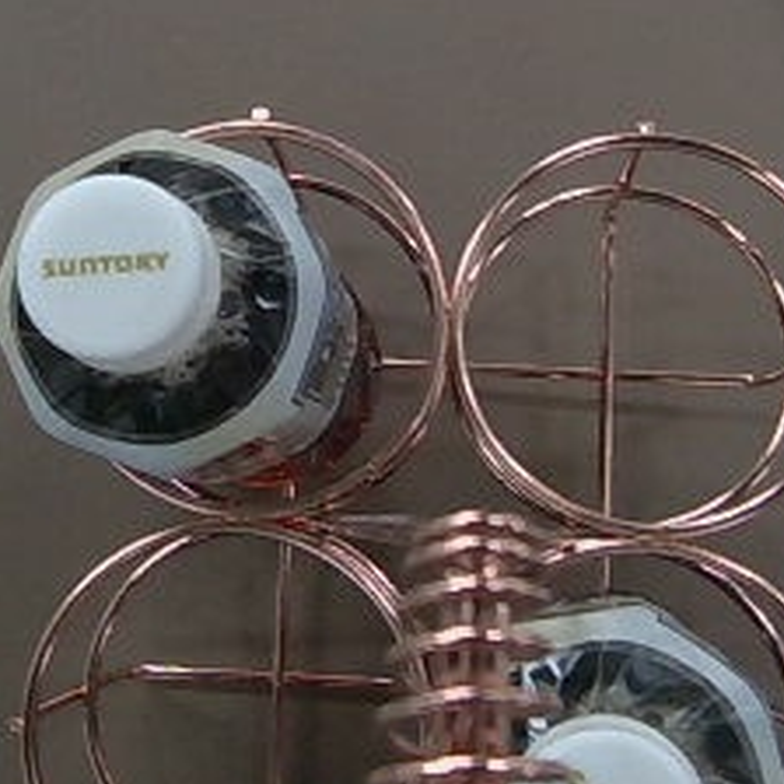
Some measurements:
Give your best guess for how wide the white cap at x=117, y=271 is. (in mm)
40 millimetres
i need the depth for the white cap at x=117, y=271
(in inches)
12.1 inches
